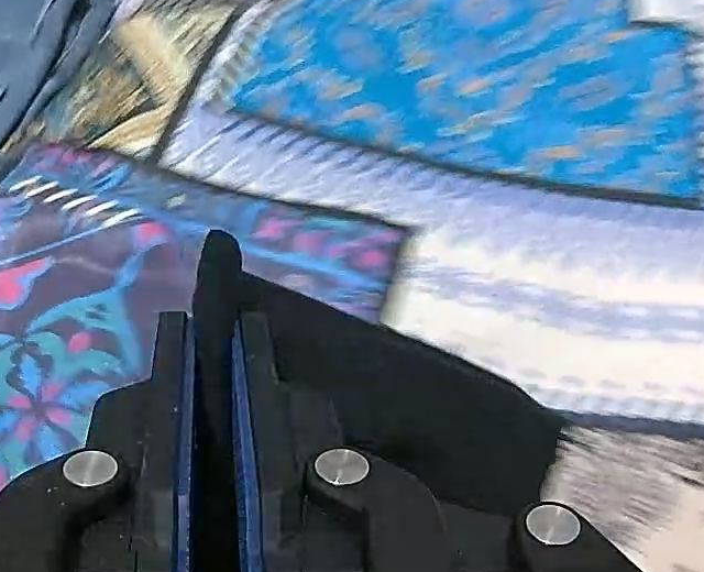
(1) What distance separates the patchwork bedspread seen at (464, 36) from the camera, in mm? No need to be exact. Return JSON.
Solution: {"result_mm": 377}
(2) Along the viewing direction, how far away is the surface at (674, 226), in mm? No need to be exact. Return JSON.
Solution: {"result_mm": 303}
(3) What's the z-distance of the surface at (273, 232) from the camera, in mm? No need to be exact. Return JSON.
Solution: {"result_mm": 302}
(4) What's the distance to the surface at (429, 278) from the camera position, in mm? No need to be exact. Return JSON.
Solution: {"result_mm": 298}
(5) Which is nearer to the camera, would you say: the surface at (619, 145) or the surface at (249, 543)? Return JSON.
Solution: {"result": "surface at (249, 543)"}
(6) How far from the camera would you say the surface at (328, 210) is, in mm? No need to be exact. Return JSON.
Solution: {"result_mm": 317}
